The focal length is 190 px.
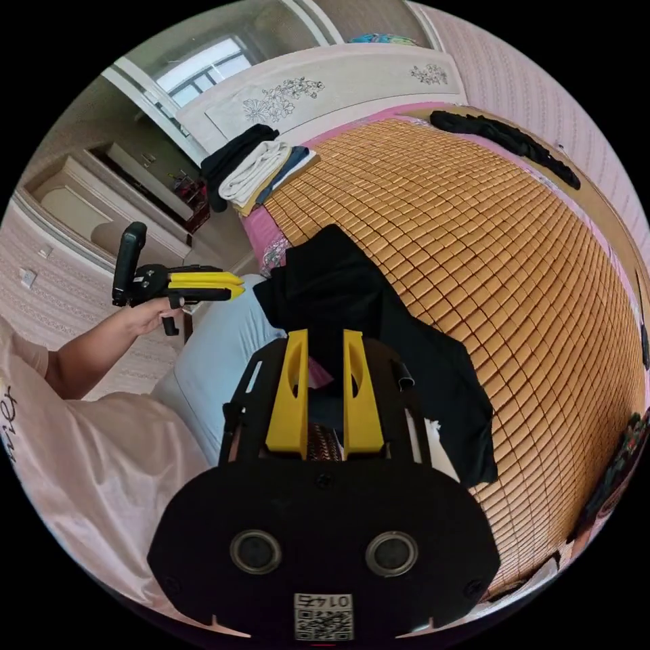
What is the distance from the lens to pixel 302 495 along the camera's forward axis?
1.58 inches

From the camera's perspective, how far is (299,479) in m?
0.044

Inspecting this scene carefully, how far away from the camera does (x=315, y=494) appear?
0.133ft

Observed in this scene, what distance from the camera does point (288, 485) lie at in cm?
4.3

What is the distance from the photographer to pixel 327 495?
0.132 ft
